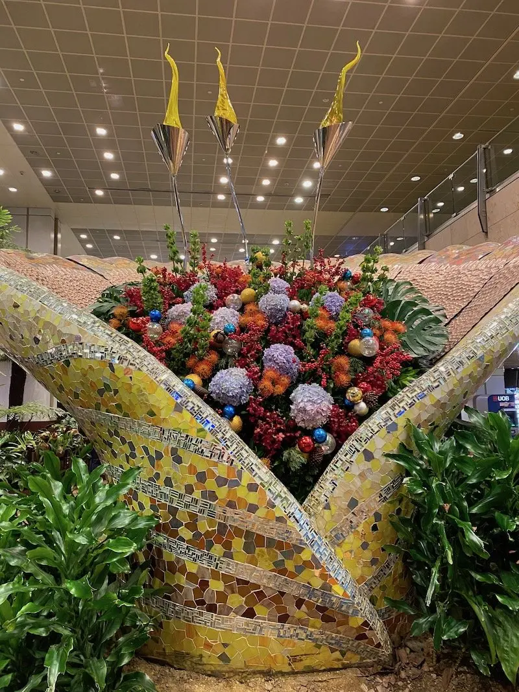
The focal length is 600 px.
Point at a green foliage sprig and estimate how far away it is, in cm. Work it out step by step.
Pixel: (173, 250)
Opposite edges: (167, 224), (179, 273)
Size in pixels = √((179 - 167)² + (273 - 224)²) = 50 px
Actual size ≈ 27.0 cm
Distance = focal length × actual size / size in pixels = 600 × 27.0 / 50 = 324.0 cm
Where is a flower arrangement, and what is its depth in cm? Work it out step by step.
Pixel: (281, 344)
Opposite edges: (95, 306), (419, 372)
Size in pixels = √((419 - 95)² + (372 - 306)²) = 331 px
Actual size ≈ 155.8 cm
Distance = focal length × actual size / size in pixels = 600 × 155.8 / 331 = 282.4 cm
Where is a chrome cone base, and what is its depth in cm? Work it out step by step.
Pixel: (171, 145)
Opposite edges: (164, 124), (178, 172)
Size in pixels = √((178 - 164)² + (172 - 124)²) = 50 px
Actual size ≈ 30.8 cm
Distance = focal length × actual size / size in pixels = 600 × 30.8 / 50 = 369.6 cm
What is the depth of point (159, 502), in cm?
226.6
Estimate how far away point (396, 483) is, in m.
2.350
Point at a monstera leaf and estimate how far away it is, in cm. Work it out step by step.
Pixel: (415, 318)
Opposite edges: (388, 280), (438, 352)
Size in pixels = √((438 - 388)² + (352 - 280)²) = 88 px
Actual size ≈ 44.9 cm
Distance = focal length × actual size / size in pixels = 600 × 44.9 / 88 = 306.1 cm
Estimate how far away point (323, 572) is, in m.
2.145
